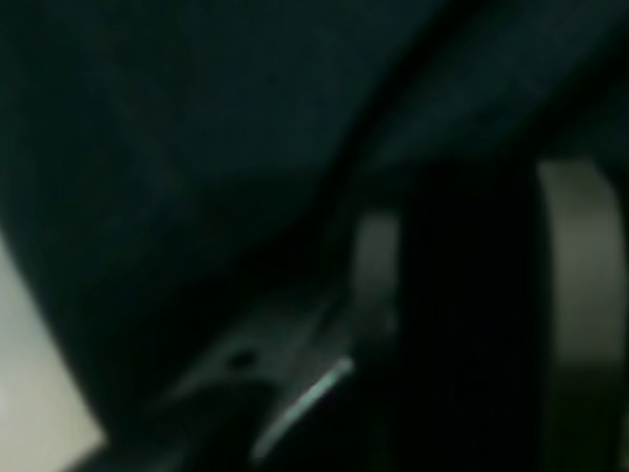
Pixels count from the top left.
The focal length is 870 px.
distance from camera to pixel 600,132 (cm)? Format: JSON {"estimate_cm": 12.8}
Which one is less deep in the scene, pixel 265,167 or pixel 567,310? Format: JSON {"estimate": "pixel 567,310"}
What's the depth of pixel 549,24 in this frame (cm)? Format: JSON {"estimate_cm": 12.0}
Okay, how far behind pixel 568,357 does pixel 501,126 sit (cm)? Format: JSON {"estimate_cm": 3.5}
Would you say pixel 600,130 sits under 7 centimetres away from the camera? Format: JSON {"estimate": false}
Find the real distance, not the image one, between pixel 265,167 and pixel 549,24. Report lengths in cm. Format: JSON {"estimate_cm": 4.4}
